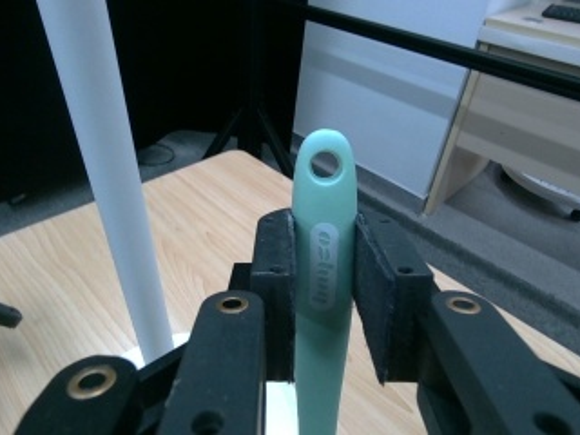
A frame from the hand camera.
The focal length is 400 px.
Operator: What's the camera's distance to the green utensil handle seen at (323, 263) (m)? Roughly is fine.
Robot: 0.1 meters or so.
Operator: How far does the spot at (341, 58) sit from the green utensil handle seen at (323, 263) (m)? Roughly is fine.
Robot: About 1.7 meters, straight-line.
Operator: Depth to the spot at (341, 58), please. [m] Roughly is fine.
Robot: About 1.6 meters.
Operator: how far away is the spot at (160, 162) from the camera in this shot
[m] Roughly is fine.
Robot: I'd estimate 1.8 meters.
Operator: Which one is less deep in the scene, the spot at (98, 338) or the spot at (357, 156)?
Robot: That would be the spot at (98, 338).
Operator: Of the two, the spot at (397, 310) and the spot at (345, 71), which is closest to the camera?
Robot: The spot at (397, 310).
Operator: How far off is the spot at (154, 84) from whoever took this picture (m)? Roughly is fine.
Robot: Approximately 1.5 meters.
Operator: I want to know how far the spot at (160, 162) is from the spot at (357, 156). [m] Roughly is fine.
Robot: Approximately 0.9 meters.
